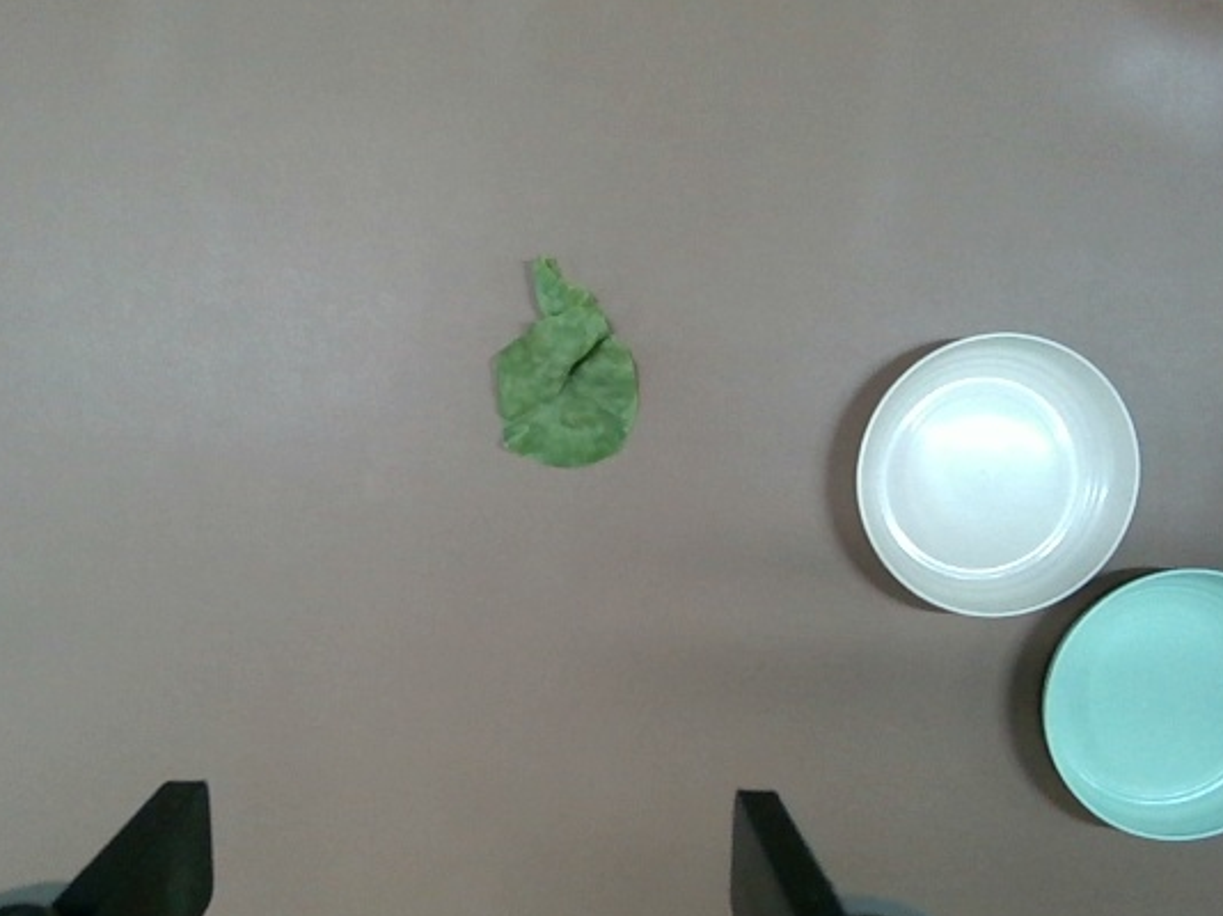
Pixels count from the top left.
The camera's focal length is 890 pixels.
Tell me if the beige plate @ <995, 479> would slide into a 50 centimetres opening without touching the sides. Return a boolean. true
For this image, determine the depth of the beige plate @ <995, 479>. 63.1 centimetres
